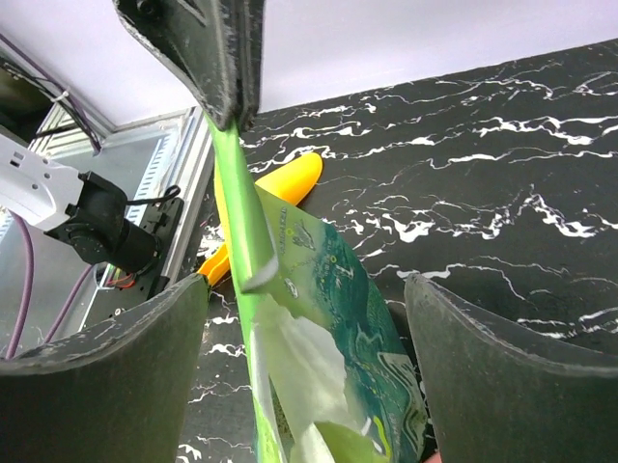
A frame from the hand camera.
**For the point at (372, 205) and the point at (280, 414), how much farther from the camera is the first? Answer in a sentence.**
The point at (372, 205) is 30.7 cm farther back.

**Estimate the distance between the camera and the point at (377, 319). Tell me briefly.**
About 29.8 cm.

**Which sits closer to the camera, the point at (238, 124) or the point at (542, 301), in this frame? Answer in a sentence.**
The point at (238, 124) sits closer.

